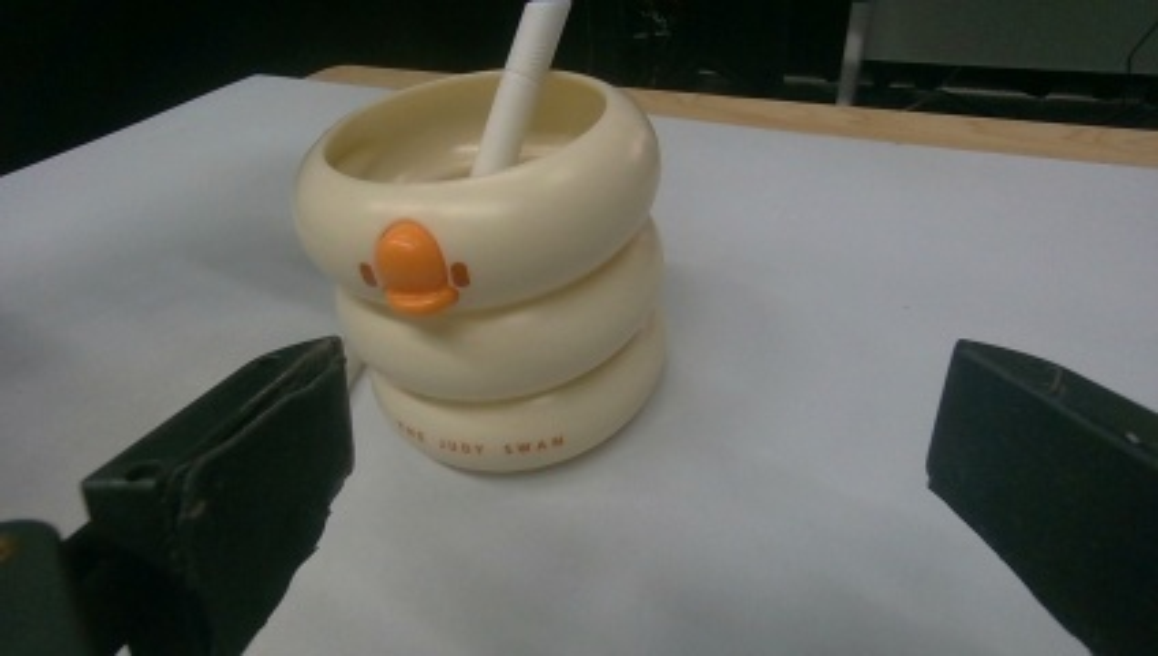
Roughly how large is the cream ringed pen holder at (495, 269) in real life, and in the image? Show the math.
Real size ≈ 12.6 cm
Opposite edges: (471, 75), (490, 468)
Apparent size = √((490 - 471)² + (468 - 75)²) = 393 px
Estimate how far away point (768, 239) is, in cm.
27.5
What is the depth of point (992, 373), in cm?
7.1
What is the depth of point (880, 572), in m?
0.155
